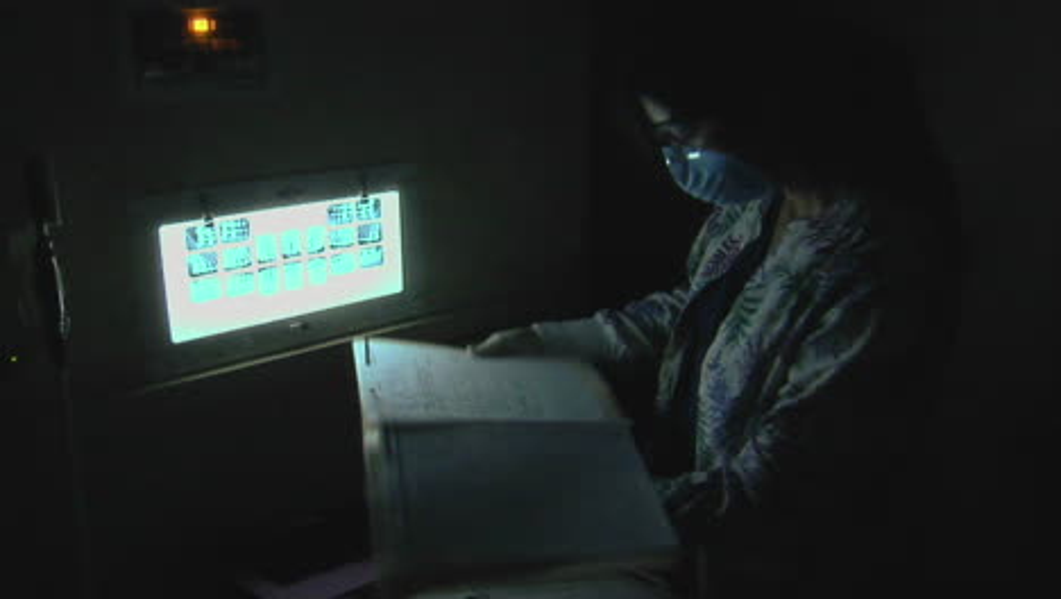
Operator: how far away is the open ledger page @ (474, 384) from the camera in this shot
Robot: approx. 179cm
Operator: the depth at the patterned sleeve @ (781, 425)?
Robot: approx. 159cm
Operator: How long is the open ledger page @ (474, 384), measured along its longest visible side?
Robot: approx. 30cm
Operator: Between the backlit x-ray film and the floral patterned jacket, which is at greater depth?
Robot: the backlit x-ray film
